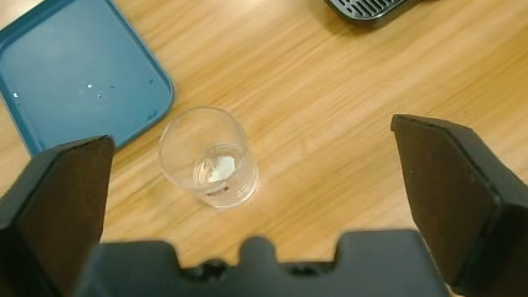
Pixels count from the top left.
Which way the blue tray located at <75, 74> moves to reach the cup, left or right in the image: right.
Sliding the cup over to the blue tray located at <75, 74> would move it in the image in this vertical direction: up.
